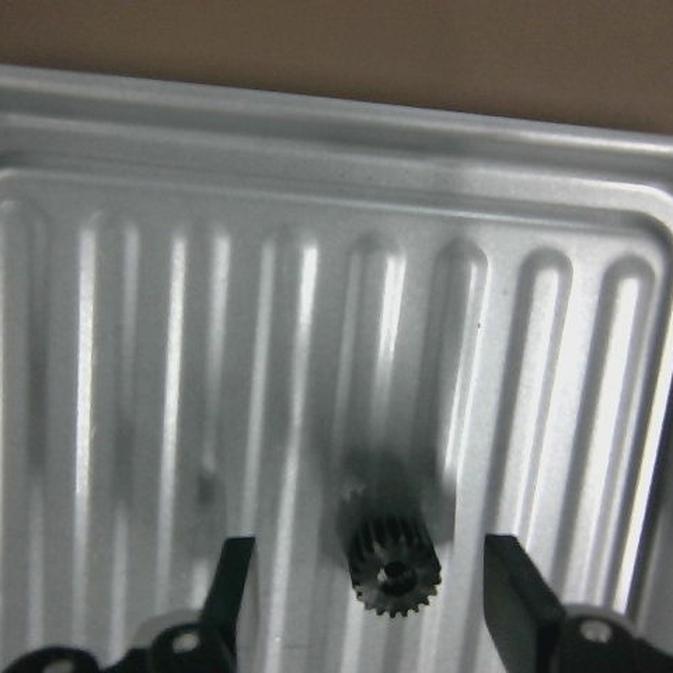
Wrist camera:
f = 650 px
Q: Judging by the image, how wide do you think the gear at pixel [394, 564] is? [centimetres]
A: 2.0 centimeters
